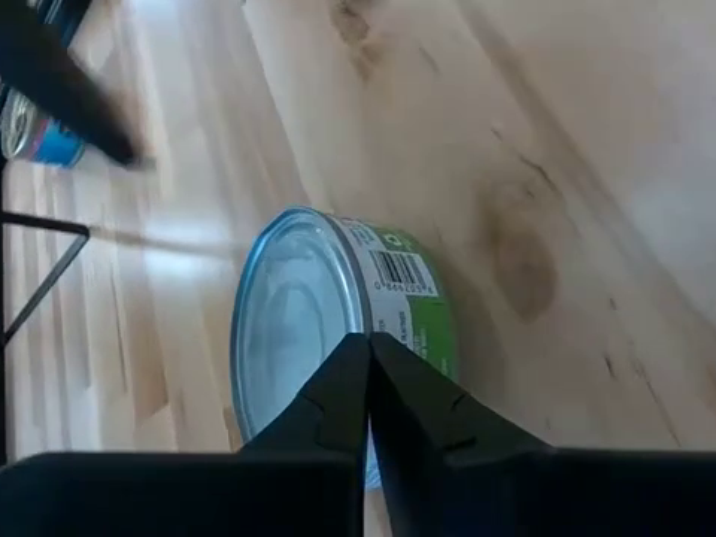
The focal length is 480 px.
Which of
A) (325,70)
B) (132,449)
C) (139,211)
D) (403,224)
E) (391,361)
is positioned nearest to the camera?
(391,361)

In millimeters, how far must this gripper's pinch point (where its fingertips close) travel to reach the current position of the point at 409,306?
24

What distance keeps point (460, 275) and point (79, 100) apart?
11.7cm

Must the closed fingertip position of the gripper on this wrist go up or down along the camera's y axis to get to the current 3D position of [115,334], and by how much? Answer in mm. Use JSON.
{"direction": "down", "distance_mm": 24}

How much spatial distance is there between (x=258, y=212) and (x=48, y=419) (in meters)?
0.276

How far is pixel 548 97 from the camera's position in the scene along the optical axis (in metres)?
0.148

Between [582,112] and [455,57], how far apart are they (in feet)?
0.166

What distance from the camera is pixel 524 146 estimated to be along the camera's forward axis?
0.150 metres

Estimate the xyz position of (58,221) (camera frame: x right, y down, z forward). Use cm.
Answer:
(-21.9, -3.4, 33.7)

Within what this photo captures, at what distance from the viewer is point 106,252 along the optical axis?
33.0 cm

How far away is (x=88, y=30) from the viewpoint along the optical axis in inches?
16.27

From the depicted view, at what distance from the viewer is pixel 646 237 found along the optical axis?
127mm

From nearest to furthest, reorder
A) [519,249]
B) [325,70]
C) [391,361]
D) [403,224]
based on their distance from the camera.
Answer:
[391,361] → [519,249] → [403,224] → [325,70]

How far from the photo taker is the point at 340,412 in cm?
6.7

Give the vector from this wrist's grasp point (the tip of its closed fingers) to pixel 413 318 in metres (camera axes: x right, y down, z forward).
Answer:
(0.012, -0.007, 0.019)

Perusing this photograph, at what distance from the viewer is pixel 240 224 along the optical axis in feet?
0.771

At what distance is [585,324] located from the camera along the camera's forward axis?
13.3 cm

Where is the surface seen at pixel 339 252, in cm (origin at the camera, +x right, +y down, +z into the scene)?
(-0.5, -0.4, 12.5)

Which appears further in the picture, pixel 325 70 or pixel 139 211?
pixel 139 211

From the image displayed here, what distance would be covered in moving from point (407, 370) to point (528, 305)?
0.072m

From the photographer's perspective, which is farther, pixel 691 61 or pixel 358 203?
pixel 358 203

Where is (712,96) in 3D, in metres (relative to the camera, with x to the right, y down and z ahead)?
(0.086, -0.042, 0.122)

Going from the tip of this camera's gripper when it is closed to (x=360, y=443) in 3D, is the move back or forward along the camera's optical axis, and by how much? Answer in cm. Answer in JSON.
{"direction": "back", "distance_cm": 5.0}

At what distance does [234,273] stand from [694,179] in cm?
18.1

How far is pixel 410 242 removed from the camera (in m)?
0.150

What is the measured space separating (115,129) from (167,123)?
0.206 meters

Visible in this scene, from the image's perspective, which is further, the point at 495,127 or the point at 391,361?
the point at 495,127
